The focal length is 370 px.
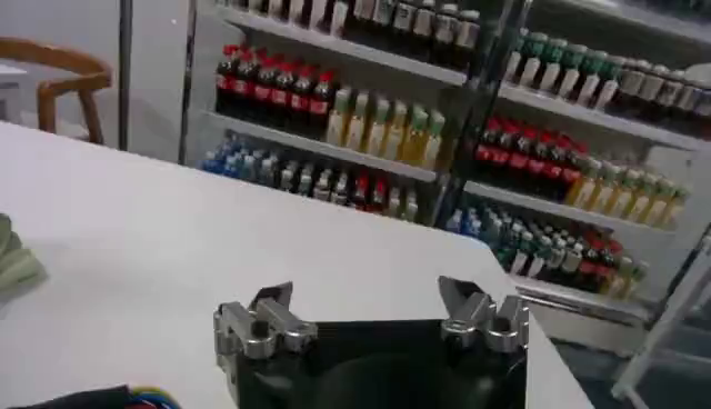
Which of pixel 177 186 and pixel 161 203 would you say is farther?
pixel 177 186

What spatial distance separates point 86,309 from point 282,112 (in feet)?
3.715

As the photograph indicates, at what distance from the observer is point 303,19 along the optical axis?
4.145 feet

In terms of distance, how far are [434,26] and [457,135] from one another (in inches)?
14.75

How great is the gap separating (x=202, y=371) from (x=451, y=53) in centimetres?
128.5

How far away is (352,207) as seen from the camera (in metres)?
1.436

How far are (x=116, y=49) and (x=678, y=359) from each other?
125.52 inches

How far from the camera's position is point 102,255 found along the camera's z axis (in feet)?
1.287

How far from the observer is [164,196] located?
0.545 meters

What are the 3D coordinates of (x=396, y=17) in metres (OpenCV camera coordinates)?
(0.123, -0.654, 1.234)

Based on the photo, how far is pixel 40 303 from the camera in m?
0.314

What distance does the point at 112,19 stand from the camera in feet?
5.791

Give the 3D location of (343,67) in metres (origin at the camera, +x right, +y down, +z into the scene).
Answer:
(-0.069, -0.625, 1.593)

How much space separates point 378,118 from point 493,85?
1.319 ft

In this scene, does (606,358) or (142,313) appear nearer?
(142,313)

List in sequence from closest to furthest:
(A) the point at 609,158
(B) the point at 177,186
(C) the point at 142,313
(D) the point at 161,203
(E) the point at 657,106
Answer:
(C) the point at 142,313, (D) the point at 161,203, (B) the point at 177,186, (E) the point at 657,106, (A) the point at 609,158

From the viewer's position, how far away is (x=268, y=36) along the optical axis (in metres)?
1.531

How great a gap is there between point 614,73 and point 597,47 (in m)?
0.225

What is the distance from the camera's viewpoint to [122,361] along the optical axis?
0.285 metres

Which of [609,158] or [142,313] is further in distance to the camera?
[609,158]

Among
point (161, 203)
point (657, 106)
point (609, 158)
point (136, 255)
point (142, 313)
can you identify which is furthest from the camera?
point (609, 158)

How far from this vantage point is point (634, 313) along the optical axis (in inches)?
58.70

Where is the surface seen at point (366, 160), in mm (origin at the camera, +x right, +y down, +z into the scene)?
(23, -187, 1356)
